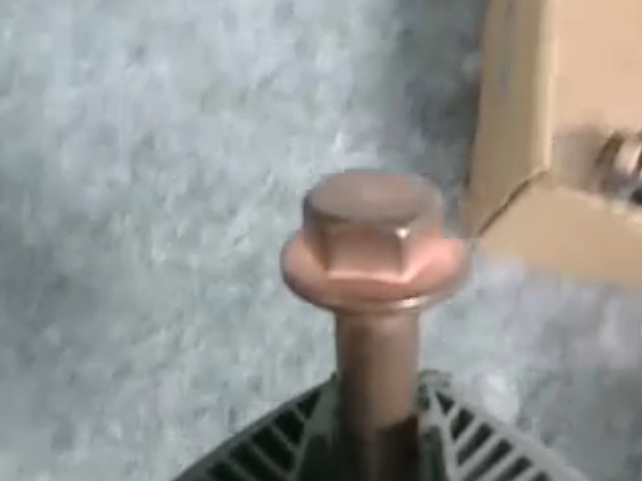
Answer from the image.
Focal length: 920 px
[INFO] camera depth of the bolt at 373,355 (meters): 0.11
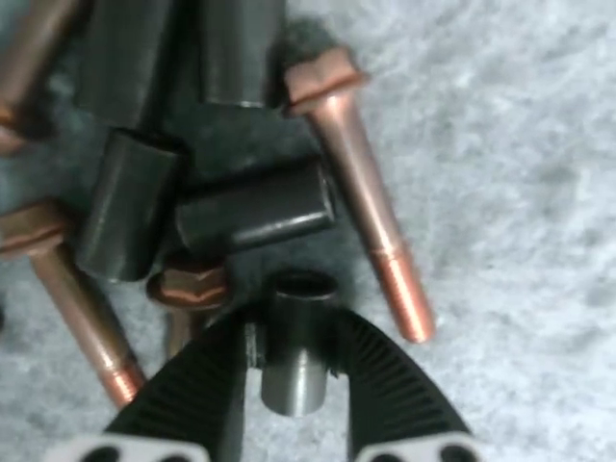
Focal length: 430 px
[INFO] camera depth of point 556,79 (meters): 0.09
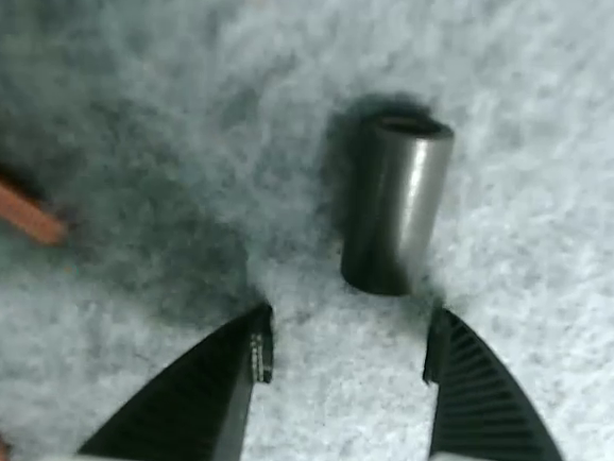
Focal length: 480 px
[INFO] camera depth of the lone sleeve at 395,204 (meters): 0.10
